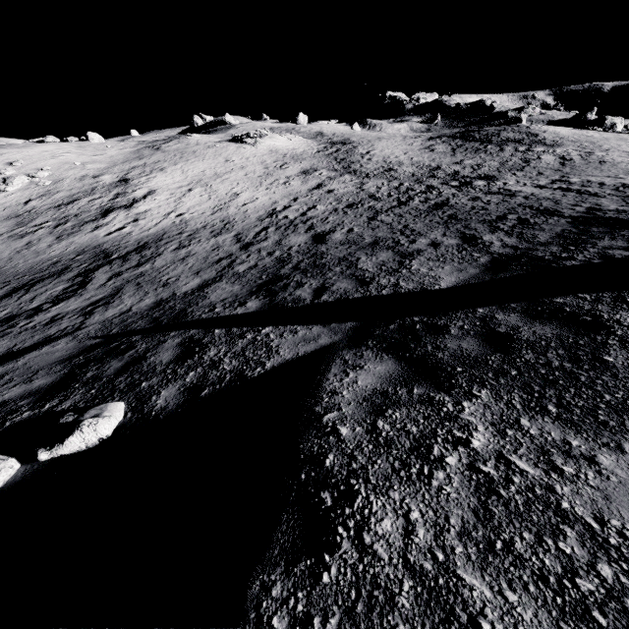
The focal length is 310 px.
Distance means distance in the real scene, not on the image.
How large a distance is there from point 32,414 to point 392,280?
6.83 meters

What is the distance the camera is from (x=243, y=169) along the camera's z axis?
95.2ft

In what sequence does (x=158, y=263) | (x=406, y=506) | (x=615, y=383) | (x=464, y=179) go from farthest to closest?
(x=464, y=179), (x=158, y=263), (x=615, y=383), (x=406, y=506)

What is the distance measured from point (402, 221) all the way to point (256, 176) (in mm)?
18276

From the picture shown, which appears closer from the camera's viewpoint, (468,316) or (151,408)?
(151,408)

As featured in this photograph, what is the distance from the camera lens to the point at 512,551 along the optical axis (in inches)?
63.6

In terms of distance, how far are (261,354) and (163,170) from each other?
2978 cm

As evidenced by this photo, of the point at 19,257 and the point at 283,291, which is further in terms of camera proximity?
the point at 19,257

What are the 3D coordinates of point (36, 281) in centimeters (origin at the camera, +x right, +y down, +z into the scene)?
(-1124, -133, 1273)

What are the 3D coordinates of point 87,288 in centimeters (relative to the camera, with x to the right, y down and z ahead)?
(-832, -96, 1155)

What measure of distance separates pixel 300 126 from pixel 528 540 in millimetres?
73866

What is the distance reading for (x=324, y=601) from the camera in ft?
4.89

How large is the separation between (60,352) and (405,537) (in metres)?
7.90

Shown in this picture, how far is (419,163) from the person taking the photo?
2691cm

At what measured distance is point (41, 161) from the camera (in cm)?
2847

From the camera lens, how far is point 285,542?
1808 millimetres

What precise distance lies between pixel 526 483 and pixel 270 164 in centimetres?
3326

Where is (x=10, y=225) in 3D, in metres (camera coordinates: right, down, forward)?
(-18.89, -5.52, 19.53)

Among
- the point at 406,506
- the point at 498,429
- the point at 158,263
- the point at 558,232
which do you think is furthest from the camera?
the point at 158,263

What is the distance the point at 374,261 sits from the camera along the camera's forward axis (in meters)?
8.64

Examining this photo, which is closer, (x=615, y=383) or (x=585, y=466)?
(x=585, y=466)

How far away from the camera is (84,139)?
2872 inches

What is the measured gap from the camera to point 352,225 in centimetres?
1342
